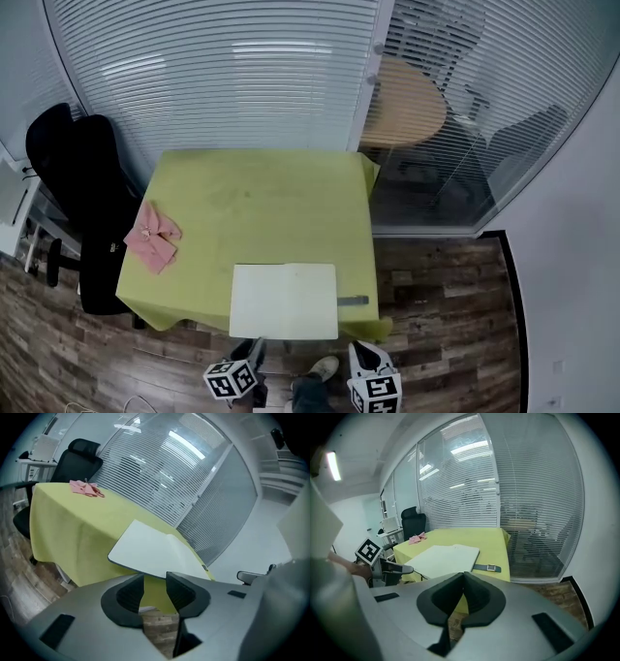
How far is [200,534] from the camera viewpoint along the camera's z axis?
0.84 m

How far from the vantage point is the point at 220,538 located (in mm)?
897

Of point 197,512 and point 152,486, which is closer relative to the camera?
point 152,486

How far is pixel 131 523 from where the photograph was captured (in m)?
0.21

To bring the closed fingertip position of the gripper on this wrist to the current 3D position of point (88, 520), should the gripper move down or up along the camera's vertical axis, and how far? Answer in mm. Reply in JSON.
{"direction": "up", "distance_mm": 85}

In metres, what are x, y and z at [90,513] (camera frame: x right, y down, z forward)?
(-0.146, -0.052, 0.128)

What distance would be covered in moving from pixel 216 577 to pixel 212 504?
124.0 centimetres

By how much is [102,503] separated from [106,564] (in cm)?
21.2

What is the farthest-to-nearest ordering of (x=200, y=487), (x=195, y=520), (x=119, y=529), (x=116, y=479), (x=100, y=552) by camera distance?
(x=195, y=520)
(x=200, y=487)
(x=116, y=479)
(x=119, y=529)
(x=100, y=552)

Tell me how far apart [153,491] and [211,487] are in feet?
2.13

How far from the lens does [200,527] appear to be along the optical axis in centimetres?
80.3

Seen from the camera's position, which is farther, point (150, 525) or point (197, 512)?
point (197, 512)

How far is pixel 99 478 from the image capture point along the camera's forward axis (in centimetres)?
47.2

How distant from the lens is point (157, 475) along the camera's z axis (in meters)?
0.53

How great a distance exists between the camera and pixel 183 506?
2.202ft

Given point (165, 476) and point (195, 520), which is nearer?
point (165, 476)

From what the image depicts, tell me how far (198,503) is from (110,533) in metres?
0.85

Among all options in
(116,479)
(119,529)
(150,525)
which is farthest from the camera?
(116,479)

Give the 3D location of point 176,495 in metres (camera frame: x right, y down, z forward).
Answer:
(0.193, -0.391, 0.618)

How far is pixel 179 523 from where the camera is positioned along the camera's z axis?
29.20 inches

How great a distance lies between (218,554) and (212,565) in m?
0.23

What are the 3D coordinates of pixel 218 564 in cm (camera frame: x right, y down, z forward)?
(114.4, 50.6, 104.4)

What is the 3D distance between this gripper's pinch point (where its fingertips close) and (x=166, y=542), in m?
0.10

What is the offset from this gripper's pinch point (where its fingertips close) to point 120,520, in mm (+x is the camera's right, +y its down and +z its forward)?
(-104, -99, 80)

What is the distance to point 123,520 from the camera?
0.20 meters

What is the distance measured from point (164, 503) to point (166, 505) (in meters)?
0.03

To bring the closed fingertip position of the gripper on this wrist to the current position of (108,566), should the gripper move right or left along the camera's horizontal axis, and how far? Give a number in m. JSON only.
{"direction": "left", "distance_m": 0.114}
